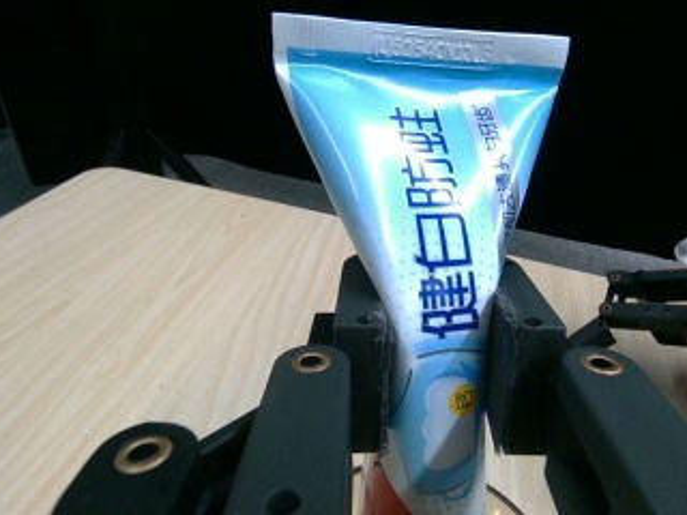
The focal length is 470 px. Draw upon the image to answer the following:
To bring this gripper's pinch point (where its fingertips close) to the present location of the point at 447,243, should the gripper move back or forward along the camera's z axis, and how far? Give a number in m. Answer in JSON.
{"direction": "back", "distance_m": 0.026}

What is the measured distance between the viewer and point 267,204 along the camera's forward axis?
434mm

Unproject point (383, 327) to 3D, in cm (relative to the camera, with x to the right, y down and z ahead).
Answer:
(0.7, 1.2, 7.8)

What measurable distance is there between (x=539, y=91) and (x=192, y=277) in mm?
297

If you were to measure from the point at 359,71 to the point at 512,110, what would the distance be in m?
0.032

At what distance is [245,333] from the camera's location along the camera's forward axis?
1.007 ft

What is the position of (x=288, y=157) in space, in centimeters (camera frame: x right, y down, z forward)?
(-15.9, -29.8, 141.1)

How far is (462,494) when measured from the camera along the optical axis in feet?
0.282

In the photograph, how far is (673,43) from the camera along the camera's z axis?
87.5 centimetres

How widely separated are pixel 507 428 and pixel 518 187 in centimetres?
4.6

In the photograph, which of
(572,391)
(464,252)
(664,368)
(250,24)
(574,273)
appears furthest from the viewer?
(250,24)

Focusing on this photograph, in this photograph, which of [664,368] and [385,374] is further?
[664,368]

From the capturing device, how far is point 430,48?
0.303ft

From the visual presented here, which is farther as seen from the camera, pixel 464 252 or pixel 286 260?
pixel 286 260

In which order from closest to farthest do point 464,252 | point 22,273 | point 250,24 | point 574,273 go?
point 464,252
point 22,273
point 574,273
point 250,24

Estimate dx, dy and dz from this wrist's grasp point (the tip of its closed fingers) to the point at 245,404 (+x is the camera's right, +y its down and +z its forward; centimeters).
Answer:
(-7.4, 7.4, 15.2)

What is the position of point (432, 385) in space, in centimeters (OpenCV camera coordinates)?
(1.6, 2.3, 8.4)

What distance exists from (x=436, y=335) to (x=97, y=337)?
27.4cm

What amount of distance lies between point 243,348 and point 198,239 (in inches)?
4.98

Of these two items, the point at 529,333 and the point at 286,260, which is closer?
the point at 529,333

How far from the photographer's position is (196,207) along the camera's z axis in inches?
16.73

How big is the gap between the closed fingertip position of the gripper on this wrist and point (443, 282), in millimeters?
27

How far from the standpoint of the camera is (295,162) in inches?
55.74

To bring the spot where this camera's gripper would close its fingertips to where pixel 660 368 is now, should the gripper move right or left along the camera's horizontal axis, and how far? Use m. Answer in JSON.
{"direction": "right", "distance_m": 0.194}

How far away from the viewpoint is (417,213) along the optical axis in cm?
8.7

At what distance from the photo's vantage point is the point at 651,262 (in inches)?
51.59

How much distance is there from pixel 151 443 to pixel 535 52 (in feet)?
0.320
